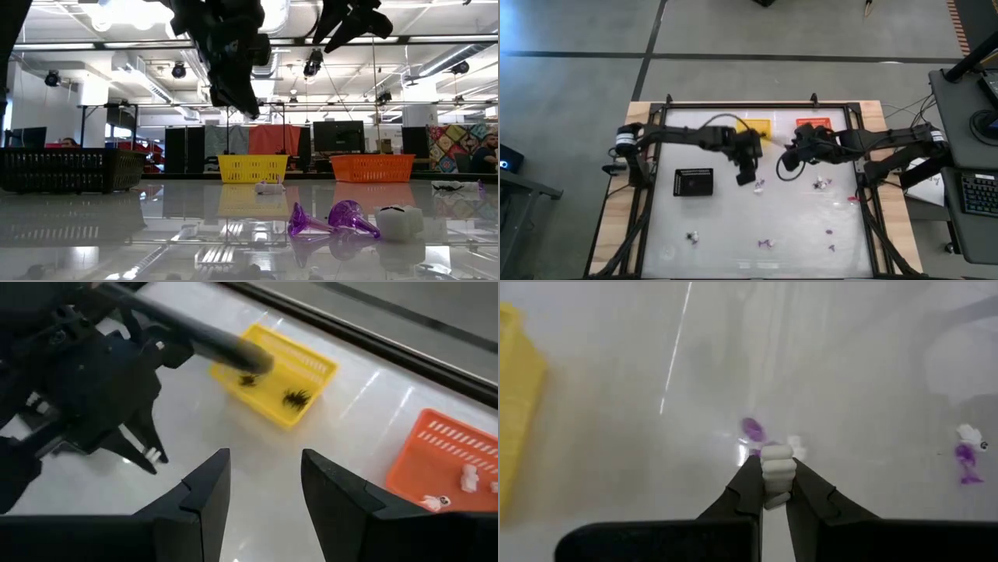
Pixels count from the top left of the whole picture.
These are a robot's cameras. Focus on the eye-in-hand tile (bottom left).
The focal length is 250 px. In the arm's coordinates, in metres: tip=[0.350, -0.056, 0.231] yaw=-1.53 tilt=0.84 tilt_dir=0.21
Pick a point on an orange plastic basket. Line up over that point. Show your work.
Orange plastic basket: pixel (456, 469)
Where the gripper would land: (292, 518)
Error right in the picture: about 0.208 m
Error up in the picture: about 0.054 m
Picture right, in the arm's axes = (cos(yaw), sin(yaw)) = (cos(-1.53), sin(-1.53)) = (0.041, -0.999)
Picture up, in the arm's axes = (-sin(yaw), cos(yaw)) = (0.999, 0.041)
Move = error right * picture right + error up * picture up = 0.208 * (0.041, -0.999) + 0.054 * (0.999, 0.041) = (0.062, -0.206) m
New position = tip + move = (0.350, -0.056) + (0.062, -0.206) = (0.412, -0.262) m
Length of the move = sqrt(0.062^2 + (-0.206)^2) = 0.215 m
Already lined up (within 0.02 m)? 0.215 >= 0.02, so no
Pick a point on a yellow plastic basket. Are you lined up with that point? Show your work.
Yellow plastic basket: pixel (277, 374)
Where the gripper would land: (292, 518)
Error right in the picture: about -0.007 m
Error up in the picture: about 0.215 m
Picture right, in the arm's axes = (cos(yaw), sin(yaw)) = (cos(-1.53), sin(-1.53)) = (0.041, -0.999)
Picture up, in the arm's axes = (-sin(yaw), cos(yaw)) = (0.999, 0.041)
Move = error right * picture right + error up * picture up = -0.007 * (0.041, -0.999) + 0.215 * (0.999, 0.041) = (0.214, 0.016) m
New position = tip + move = (0.350, -0.056) + (0.214, 0.016) = (0.564, -0.040) m
Length of the move = sqrt(0.214^2 + 0.016^2) = 0.215 m
Lined up (within 0.02 m)? 0.215 >= 0.02, so no
